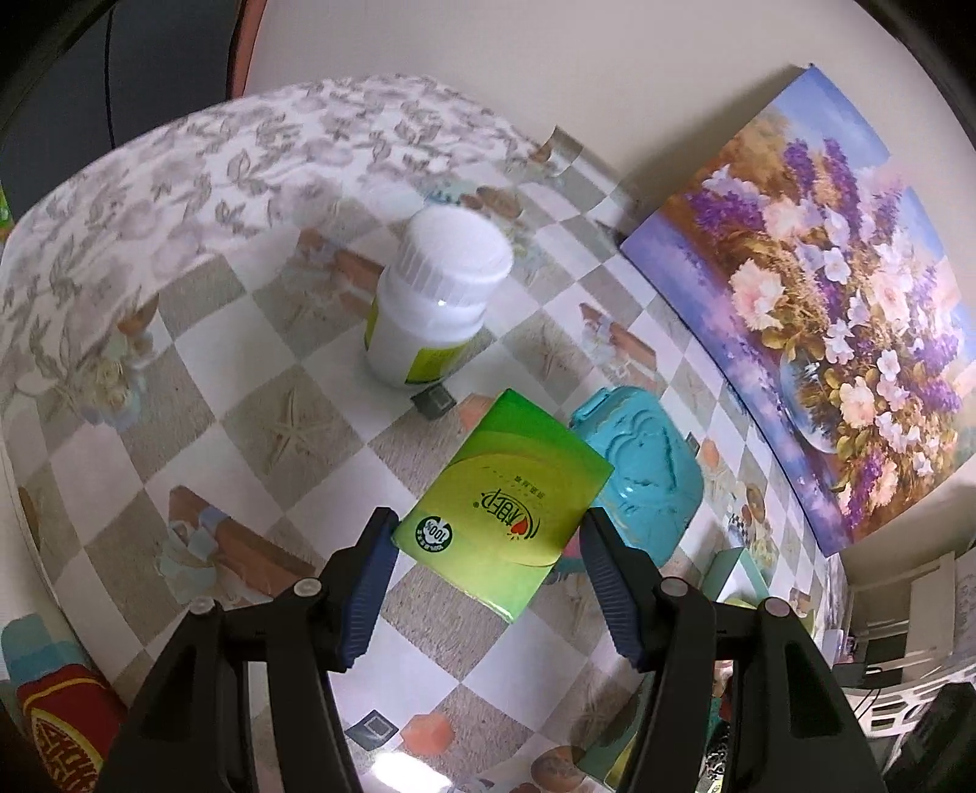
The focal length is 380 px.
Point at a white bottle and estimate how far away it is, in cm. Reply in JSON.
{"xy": [437, 305], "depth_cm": 15.9}
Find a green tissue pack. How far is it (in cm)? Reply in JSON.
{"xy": [504, 510], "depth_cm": 11.1}
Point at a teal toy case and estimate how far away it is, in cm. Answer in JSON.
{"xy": [647, 470], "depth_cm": 16.4}
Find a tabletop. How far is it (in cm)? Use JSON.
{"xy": [202, 391], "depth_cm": 17.3}
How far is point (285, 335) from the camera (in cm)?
20.7
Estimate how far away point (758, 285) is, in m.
0.327
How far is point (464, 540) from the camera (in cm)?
10.7
